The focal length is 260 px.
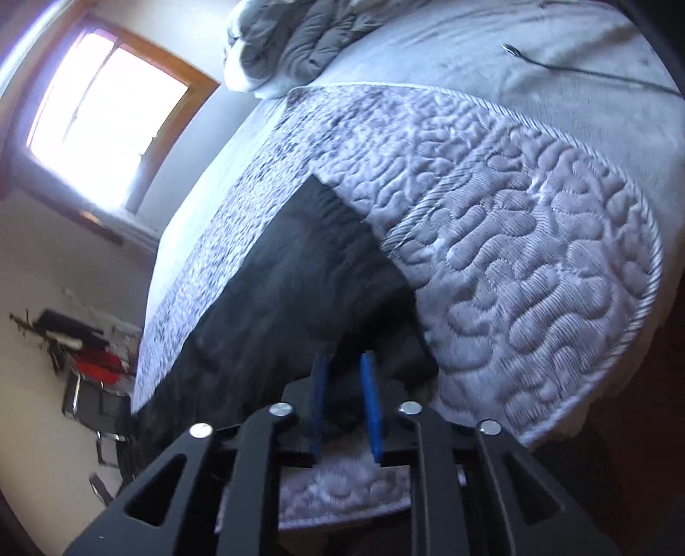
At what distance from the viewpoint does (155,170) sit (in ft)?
5.242

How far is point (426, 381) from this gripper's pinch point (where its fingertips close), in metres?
0.047

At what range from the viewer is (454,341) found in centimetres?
13.1

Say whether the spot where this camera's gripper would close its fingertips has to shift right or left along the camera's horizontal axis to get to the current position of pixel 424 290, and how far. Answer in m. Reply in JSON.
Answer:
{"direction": "right", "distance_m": 0.049}

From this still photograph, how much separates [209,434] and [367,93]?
0.418m

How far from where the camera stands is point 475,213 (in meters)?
0.144

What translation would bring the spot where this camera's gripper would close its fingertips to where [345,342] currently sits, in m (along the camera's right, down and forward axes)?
(0.002, -0.006, 0.031)

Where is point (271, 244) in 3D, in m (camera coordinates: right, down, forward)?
(-0.074, -0.052, 0.270)

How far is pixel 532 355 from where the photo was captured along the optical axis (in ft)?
0.332

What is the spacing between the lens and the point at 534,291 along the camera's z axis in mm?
107

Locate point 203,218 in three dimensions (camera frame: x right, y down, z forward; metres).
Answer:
(-0.507, -0.274, 0.855)

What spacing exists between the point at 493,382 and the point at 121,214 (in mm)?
2517

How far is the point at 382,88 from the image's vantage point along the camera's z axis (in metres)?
0.282

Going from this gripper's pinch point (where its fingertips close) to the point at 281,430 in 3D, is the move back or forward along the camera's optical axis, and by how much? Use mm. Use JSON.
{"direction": "back", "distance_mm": 57}

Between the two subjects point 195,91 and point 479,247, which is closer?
point 479,247

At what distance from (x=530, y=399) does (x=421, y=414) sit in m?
0.070

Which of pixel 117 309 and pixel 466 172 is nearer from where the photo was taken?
pixel 466 172

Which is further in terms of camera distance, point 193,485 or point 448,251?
point 448,251

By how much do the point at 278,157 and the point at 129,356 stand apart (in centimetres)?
257.8

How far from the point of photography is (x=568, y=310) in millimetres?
92

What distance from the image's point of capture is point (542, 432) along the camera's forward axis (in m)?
0.086

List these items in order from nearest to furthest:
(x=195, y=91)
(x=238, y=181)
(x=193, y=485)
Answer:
(x=193, y=485) < (x=238, y=181) < (x=195, y=91)

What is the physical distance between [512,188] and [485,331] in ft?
0.306

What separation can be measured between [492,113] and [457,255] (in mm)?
138

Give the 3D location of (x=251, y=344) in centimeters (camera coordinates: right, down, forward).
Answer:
(-8.1, 4.6, 22.6)

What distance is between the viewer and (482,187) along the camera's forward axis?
0.480 feet

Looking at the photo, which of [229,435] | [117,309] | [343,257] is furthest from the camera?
[117,309]
